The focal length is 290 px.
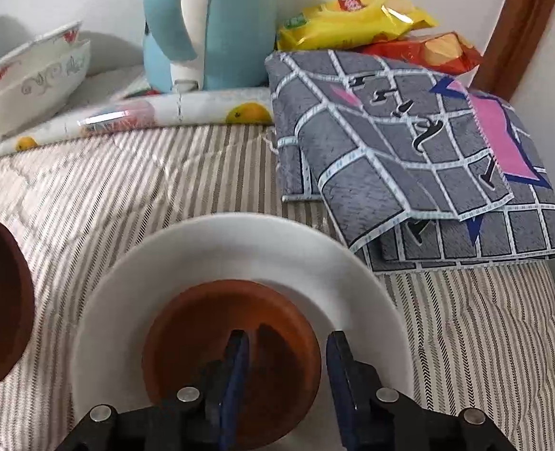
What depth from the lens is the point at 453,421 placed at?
0.059 meters

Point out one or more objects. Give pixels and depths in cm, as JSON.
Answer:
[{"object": "white bowl", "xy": [234, 254], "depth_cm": 12.2}, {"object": "folded grey checked cloth", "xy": [416, 149], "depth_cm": 19.4}]

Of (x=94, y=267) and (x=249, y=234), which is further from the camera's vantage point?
(x=94, y=267)

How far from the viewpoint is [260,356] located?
0.114 meters

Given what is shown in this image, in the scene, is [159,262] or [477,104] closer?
[159,262]

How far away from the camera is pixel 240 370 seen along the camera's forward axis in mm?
90

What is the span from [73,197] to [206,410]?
8.27 inches

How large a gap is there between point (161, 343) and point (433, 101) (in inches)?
9.91

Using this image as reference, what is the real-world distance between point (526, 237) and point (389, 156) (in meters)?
0.151

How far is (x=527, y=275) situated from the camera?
18.6 centimetres

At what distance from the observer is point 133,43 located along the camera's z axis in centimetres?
33.6

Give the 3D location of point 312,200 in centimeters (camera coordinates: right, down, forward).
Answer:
(2.4, -1.8, 20.6)

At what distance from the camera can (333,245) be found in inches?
4.44

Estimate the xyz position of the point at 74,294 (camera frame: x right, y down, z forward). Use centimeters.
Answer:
(-12.9, 3.8, 15.0)

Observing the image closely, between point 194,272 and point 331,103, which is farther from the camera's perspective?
point 331,103

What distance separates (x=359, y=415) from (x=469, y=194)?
0.187 m

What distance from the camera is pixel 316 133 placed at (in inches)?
6.47

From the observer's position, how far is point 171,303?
0.376 ft
